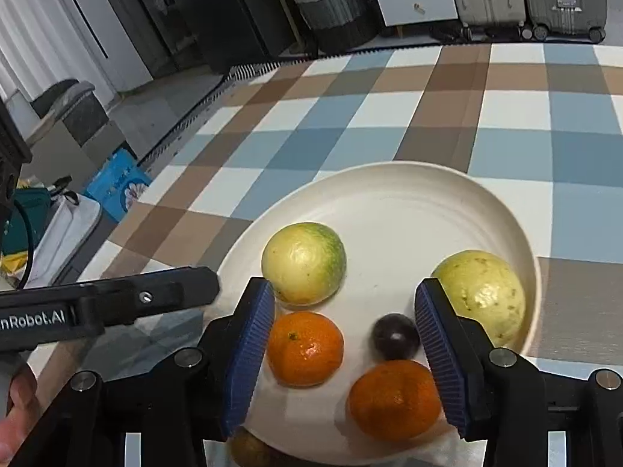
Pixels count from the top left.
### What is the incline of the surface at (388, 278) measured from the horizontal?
approximately 2 deg

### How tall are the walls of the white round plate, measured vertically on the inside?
approximately 2.2 centimetres

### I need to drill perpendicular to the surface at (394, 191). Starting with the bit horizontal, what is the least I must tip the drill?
approximately 57 deg

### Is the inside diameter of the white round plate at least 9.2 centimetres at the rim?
yes

